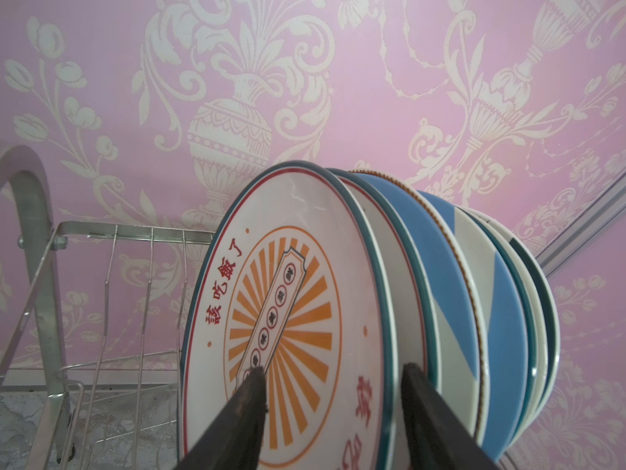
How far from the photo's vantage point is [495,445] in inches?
4.77

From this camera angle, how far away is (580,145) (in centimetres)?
35.7

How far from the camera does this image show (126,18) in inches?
8.56

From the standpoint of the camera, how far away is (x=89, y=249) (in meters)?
0.328

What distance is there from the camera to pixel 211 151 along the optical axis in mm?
286

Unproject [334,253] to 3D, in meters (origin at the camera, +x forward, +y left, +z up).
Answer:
(0.120, -0.010, -0.008)

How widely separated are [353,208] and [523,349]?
11.4 centimetres

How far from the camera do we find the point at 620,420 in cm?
38.2

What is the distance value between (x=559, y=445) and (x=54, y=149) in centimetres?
82.1

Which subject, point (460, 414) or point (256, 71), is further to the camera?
point (256, 71)

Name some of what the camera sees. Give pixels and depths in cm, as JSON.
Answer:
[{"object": "blue-white striped plate", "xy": [456, 285], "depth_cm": 11.1}, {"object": "orange sunburst plate", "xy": [293, 309], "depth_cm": 14.4}]

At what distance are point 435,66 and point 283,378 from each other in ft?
1.009

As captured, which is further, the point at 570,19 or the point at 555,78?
the point at 555,78

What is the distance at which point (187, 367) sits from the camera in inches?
8.62

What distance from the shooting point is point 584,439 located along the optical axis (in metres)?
0.416

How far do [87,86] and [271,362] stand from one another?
0.266 meters

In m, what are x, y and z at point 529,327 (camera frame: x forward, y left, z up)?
(0.145, -0.126, -0.050)

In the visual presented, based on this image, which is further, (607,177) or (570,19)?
(607,177)
